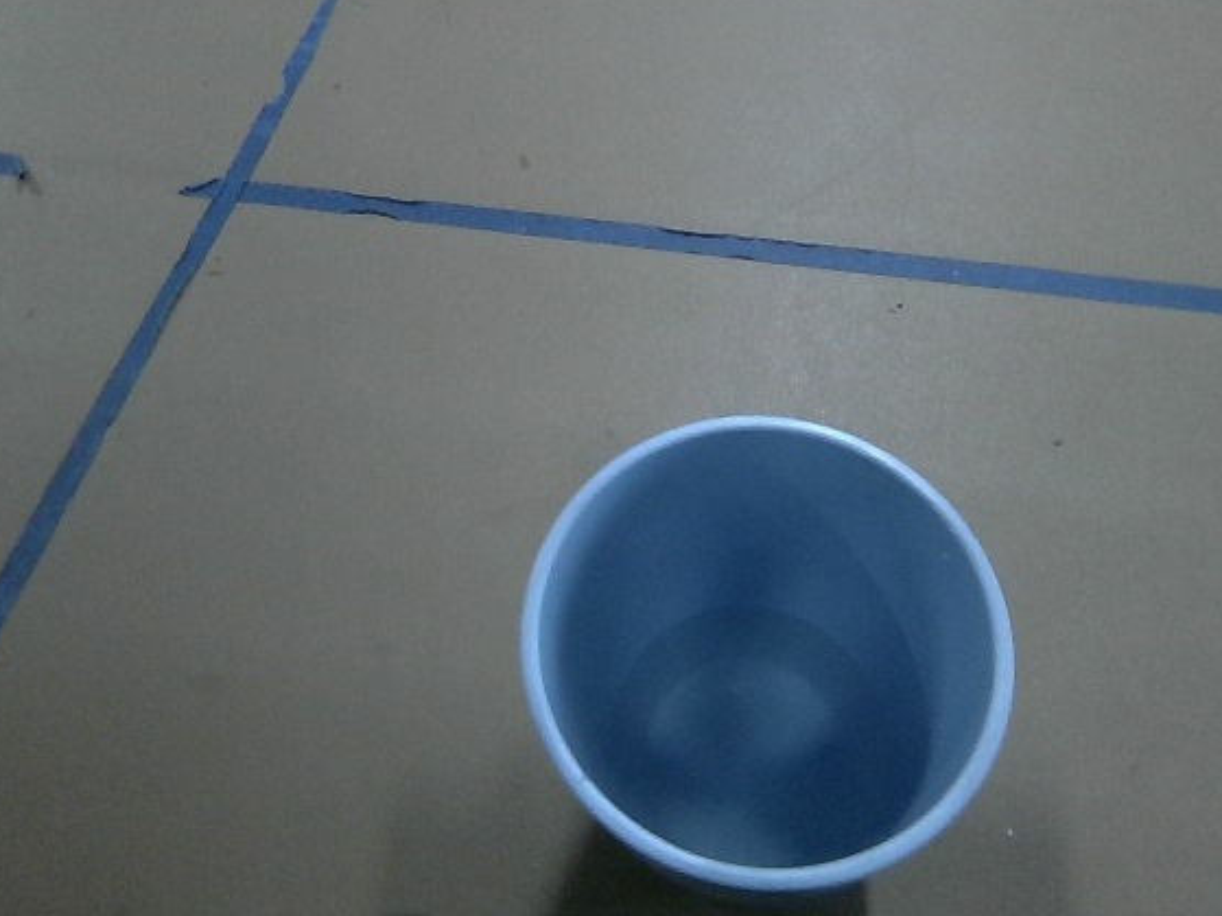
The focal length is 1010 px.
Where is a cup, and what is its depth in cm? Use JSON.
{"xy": [768, 641], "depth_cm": 24.9}
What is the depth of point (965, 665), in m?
0.176
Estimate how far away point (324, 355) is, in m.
0.325
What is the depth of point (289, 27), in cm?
41.6
